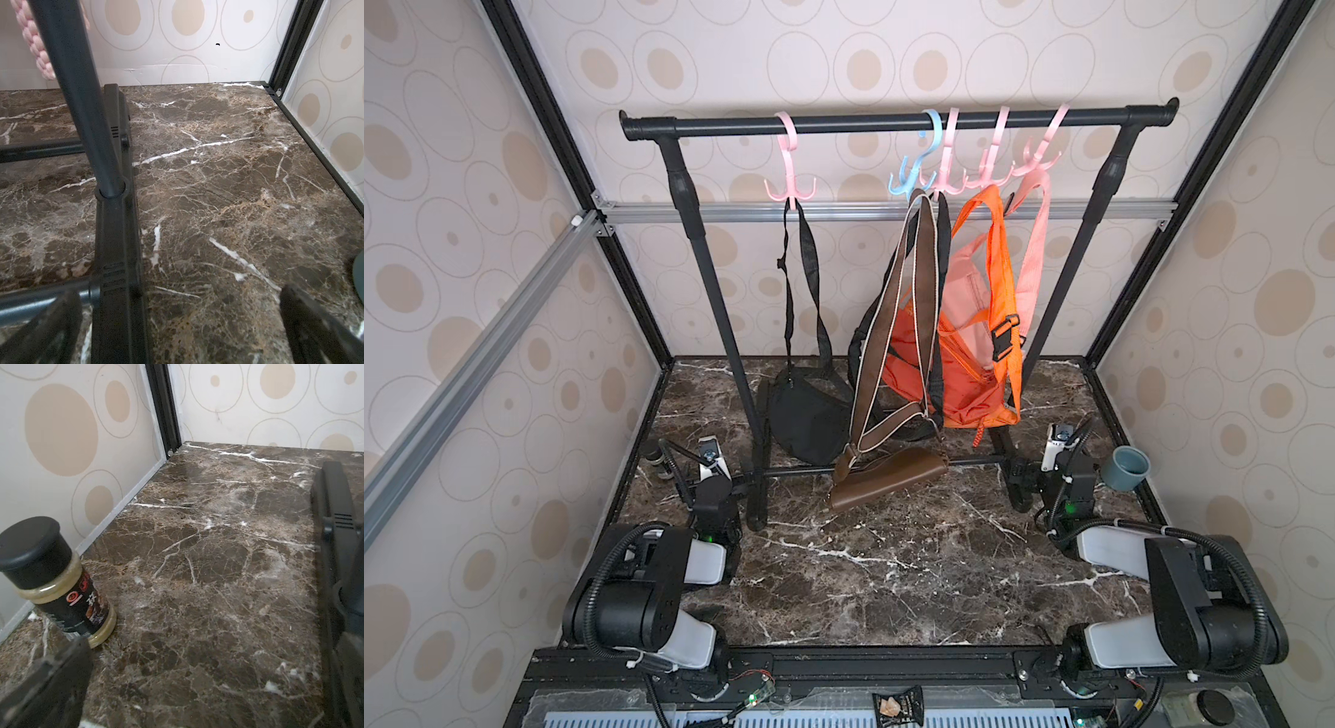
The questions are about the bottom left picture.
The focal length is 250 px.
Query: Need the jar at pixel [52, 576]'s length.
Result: Around 108 mm.
